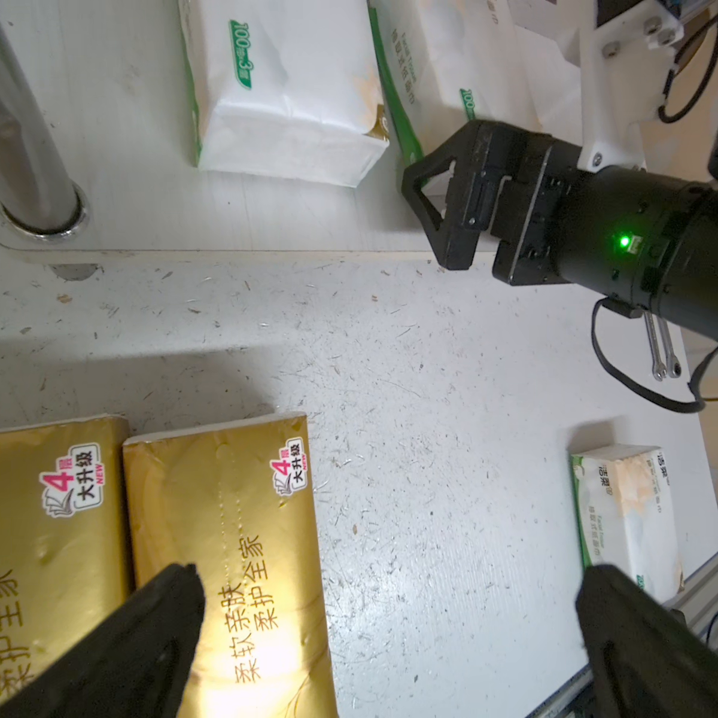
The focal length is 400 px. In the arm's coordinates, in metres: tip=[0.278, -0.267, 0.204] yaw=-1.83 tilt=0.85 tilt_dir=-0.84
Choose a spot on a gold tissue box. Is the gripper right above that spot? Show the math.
Gold tissue box: at (220, 489)
Spot straight below the gripper: (266, 518)
Offset right in the image ≈ -0.020 m
Offset up in the image ≈ 0.013 m
Image right, in the arm's axes = (cos(yaw), sin(yaw)) = (cos(-1.83), sin(-1.83)) = (-0.256, -0.967)
Image up, in the arm's axes = (-sin(yaw), cos(yaw)) = (0.967, -0.256)
Move = offset right · image right + offset up · image up = -0.020 · (-0.256, -0.967) + 0.013 · (0.967, -0.256) = (0.018, 0.016) m
Target = tip + move = (0.278, -0.267) + (0.018, 0.016) = (0.296, -0.251) m
Length of the move = √(0.018² + 0.016²) = 0.024 m
Lined up (within 0.02 m)? 0.024 ≥ 0.02, so no
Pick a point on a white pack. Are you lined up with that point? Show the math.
White pack: at (283, 68)
Spot straight below the gripper: (266, 518)
Offset right in the image ≈ -0.017 m (measured in the arm's xy plane; from this camera angle, the point appears right of the landing spot)
Offset up in the image ≈ 0.182 m
Image right, in the arm's axes = (cos(yaw), sin(yaw)) = (cos(-1.83), sin(-1.83)) = (-0.256, -0.967)
Image up, in the arm's axes = (-sin(yaw), cos(yaw)) = (0.967, -0.256)
Move = offset right · image right + offset up · image up = -0.017 · (-0.256, -0.967) + 0.182 · (0.967, -0.256) = (0.180, -0.030) m
Target = tip + move = (0.278, -0.267) + (0.180, -0.030) = (0.458, -0.297) m
Length of the move = √(0.180² + (-0.030)²) = 0.182 m
Lined up (within 0.02 m)? 0.182 ≥ 0.02, so no
